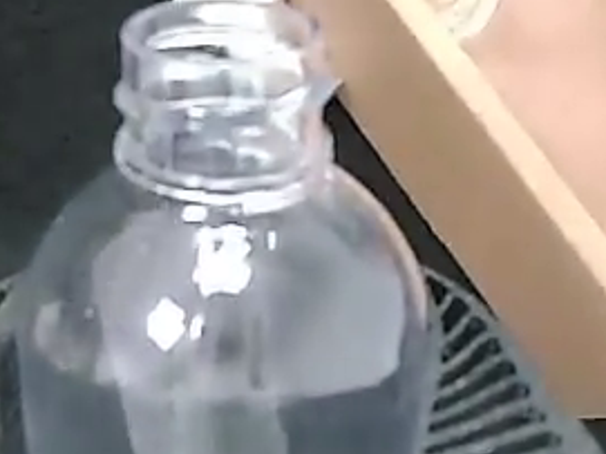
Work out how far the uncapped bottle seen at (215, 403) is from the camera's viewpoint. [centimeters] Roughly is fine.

12 centimeters

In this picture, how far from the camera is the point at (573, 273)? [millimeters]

202 millimeters

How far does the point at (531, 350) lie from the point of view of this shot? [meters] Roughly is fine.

0.24 meters

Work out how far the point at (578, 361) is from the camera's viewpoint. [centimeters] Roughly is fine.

22 centimeters

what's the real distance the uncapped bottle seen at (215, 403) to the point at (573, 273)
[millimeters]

102 millimeters

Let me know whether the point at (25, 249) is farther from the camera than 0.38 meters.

nope

